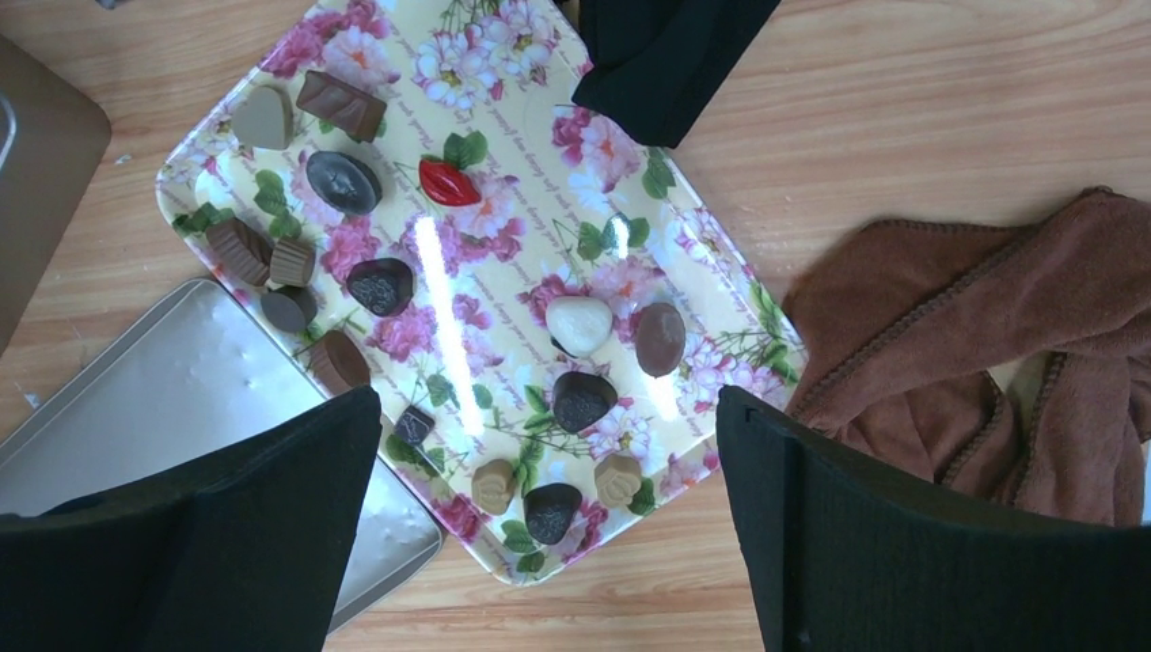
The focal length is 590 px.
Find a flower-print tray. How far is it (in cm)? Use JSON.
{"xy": [593, 224], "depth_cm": 29.1}
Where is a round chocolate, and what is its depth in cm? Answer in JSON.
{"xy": [345, 182], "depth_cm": 27.7}
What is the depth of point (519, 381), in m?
0.313
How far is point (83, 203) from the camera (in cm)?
31.0
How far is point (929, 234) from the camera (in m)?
0.276
